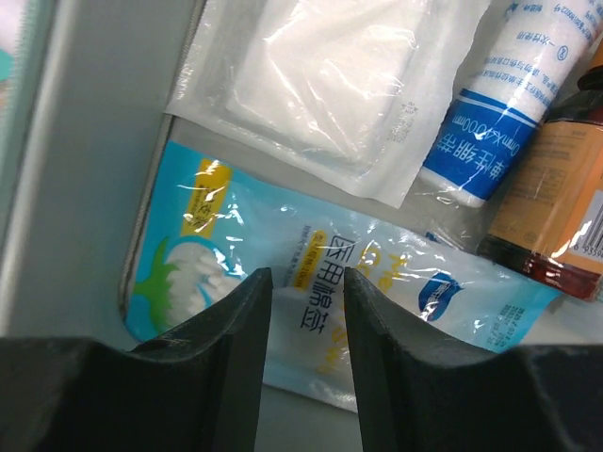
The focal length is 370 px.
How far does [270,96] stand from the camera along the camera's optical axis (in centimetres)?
14.3

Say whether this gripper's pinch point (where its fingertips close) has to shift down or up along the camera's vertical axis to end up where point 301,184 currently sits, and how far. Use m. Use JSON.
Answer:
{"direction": "up", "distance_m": 0.040}

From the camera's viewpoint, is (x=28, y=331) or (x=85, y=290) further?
(x=85, y=290)

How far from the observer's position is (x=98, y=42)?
10.3cm

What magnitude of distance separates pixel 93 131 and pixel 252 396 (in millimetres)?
94

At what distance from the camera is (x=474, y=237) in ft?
0.550

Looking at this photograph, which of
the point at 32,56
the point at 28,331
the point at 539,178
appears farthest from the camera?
the point at 539,178

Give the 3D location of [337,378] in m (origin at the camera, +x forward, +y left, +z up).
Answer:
(0.160, -0.012, -0.063)

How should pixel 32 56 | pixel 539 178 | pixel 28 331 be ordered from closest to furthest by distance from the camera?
pixel 32 56, pixel 28 331, pixel 539 178

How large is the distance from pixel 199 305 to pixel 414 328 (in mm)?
96

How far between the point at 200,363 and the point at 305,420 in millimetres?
125

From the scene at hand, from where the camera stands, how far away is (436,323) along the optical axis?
0.151m

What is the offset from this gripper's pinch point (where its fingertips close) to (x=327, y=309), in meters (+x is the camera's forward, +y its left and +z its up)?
(0.001, -0.009, -0.014)

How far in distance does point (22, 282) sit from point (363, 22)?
0.472 feet

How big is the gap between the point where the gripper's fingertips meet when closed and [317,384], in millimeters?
51

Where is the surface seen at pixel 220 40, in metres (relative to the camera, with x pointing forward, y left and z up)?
(0.150, 0.036, 0.078)

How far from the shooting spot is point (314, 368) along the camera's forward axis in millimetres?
158

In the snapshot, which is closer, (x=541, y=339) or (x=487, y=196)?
(x=487, y=196)

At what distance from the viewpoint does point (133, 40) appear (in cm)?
11.9

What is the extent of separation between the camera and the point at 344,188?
0.512ft

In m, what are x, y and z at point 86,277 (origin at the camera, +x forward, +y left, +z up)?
(0.140, 0.085, -0.017)

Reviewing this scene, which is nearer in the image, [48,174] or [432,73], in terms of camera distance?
[48,174]

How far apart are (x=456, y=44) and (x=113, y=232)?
156 millimetres

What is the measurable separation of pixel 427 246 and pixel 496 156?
42 mm

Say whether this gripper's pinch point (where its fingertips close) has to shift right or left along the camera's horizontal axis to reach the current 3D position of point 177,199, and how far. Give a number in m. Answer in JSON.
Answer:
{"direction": "left", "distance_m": 0.051}

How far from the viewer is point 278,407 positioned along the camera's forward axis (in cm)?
16.5

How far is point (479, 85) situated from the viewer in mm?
138
